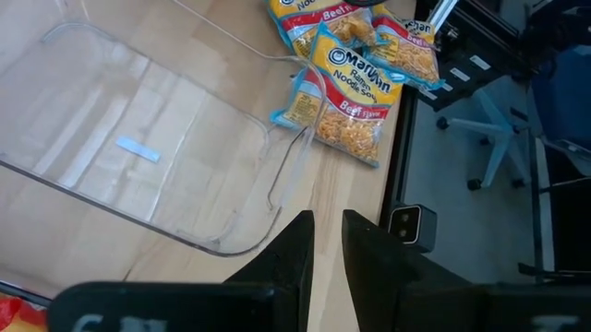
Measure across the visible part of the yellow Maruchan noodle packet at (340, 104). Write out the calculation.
Physical size ≈ 10.2 cm
Edges: (324, 141), (361, 57)
Size in pixels = √((361 − 324)² + (141 − 57)²) = 92 px
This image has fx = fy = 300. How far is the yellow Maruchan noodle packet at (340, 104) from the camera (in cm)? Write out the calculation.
Distance = focal length × physical size / size in pixels = 300 × 10.2 / 92 = 33.3 cm
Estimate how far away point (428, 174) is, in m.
1.627
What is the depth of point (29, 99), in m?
0.253
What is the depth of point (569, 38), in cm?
54.2
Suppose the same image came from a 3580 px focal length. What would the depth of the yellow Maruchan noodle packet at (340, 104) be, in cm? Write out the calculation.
Distance = focal length × physical size / size in pixels = 3580 × 10.2 / 92 = 396.9 cm
